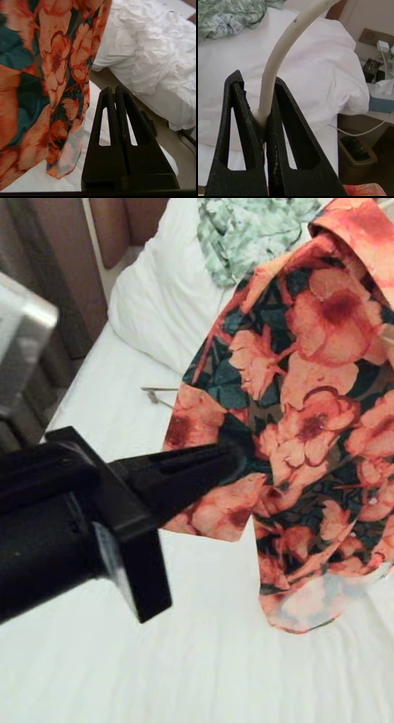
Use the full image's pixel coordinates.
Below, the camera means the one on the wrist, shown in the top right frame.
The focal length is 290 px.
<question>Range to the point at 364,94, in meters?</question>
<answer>1.268 m</answer>
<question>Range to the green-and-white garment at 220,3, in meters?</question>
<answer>0.933 m</answer>
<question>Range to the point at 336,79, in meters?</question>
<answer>1.158 m</answer>
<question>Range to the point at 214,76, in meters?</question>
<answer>0.921 m</answer>
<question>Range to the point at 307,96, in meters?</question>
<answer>1.055 m</answer>
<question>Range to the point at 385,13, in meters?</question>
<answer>1.666 m</answer>
